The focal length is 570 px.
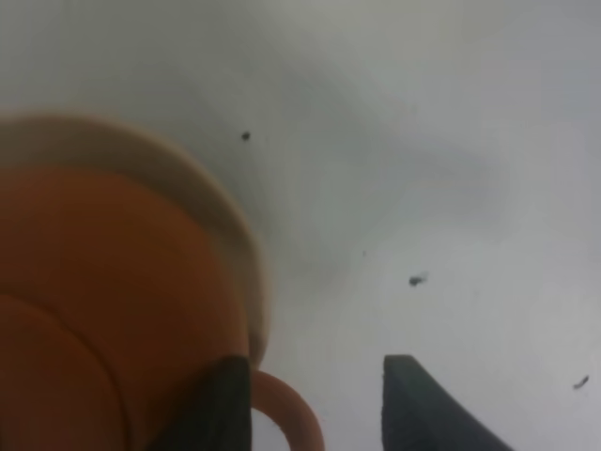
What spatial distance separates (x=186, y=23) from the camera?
0.148 m

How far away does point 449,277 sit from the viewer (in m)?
0.168

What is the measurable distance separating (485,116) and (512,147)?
1.1cm

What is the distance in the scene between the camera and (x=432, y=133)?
15.4 cm

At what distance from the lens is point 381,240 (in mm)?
166

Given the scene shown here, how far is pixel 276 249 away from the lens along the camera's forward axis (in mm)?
169

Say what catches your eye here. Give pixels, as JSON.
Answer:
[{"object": "loop handle", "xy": [293, 415]}, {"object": "teapot", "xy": [103, 281]}]

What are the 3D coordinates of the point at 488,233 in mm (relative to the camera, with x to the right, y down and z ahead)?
(54, 3, 163)

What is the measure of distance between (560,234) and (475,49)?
5.7 centimetres

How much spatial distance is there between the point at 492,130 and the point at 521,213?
2.5 cm

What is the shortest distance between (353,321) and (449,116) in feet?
0.221

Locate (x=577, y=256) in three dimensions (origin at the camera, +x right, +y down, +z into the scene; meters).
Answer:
(0.078, 0.009, 0.163)

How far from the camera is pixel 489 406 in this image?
0.184m

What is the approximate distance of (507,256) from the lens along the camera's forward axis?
0.164m

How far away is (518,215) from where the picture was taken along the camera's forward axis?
0.525ft
